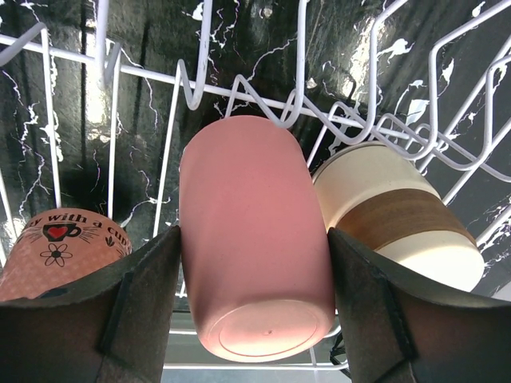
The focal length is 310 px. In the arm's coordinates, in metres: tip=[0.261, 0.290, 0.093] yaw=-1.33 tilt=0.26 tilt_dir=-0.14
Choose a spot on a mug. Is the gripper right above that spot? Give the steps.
Mug: at (258, 267)
Spot straight below the gripper: (254, 235)
Error right in the picture ≈ -0.002 m
Error up in the picture ≈ 0.019 m (measured in the arm's xy plane; from this camera angle, the point appears below the landing spot)
Picture right, in the arm's axes = (cos(yaw), sin(yaw)) = (cos(-1.33), sin(-1.33)) = (0.238, -0.971)
Picture up, in the arm's axes = (-sin(yaw), cos(yaw)) = (0.971, 0.238)
Move = error right × picture right + error up × picture up = -0.002 × (0.238, -0.971) + 0.019 × (0.971, 0.238) = (0.018, 0.006) m
Goal = tip + move = (0.261, 0.290) + (0.018, 0.006) = (0.279, 0.296) m
Length of the move = √(0.018² + 0.006²) = 0.019 m
Lined up (within 0.02 m)? 0.019 < 0.02, so yes
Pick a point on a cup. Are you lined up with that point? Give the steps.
Cup: at (375, 197)
Spot straight below the gripper: (254, 235)
Error right in the picture ≈ 0.064 m
Error up in the picture ≈ 0.007 m
Picture right, in the arm's axes = (cos(yaw), sin(yaw)) = (cos(-1.33), sin(-1.33)) = (0.238, -0.971)
Picture up, in the arm's axes = (-sin(yaw), cos(yaw)) = (0.971, 0.238)
Move = error right × picture right + error up × picture up = 0.064 × (0.238, -0.971) + 0.007 × (0.971, 0.238) = (0.022, -0.060) m
Goal = tip + move = (0.261, 0.290) + (0.022, -0.060) = (0.283, 0.230) m
Length of the move = √(0.022² + (-0.060)²) = 0.064 m
Lined up (within 0.02 m)? 0.064 ≥ 0.02, so no
